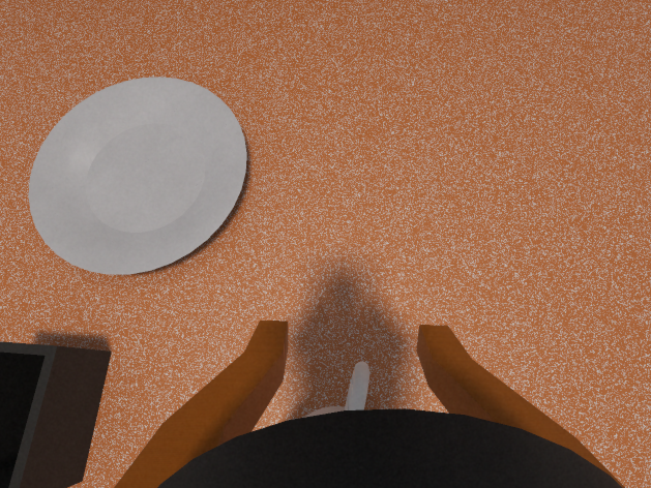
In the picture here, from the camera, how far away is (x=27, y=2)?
0.49 m

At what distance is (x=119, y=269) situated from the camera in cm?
35.1

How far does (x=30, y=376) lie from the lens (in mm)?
329

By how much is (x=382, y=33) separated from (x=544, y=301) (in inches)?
13.17

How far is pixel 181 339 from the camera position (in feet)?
1.15

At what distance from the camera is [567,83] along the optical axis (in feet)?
1.39

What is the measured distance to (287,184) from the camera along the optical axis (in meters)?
0.40

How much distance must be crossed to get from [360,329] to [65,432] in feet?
0.81

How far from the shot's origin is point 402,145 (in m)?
0.41

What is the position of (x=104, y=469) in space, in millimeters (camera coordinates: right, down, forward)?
(-183, 187, 318)

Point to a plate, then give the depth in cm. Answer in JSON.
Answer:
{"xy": [138, 176], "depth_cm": 40.0}

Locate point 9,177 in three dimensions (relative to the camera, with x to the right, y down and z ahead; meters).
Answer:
(-0.340, -0.072, 0.409)

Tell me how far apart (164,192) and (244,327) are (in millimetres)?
162

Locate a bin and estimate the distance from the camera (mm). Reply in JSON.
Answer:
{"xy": [2, 418], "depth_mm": 303}

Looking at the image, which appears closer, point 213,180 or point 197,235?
point 197,235

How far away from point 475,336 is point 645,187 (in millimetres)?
222

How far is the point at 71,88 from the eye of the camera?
1.457 ft
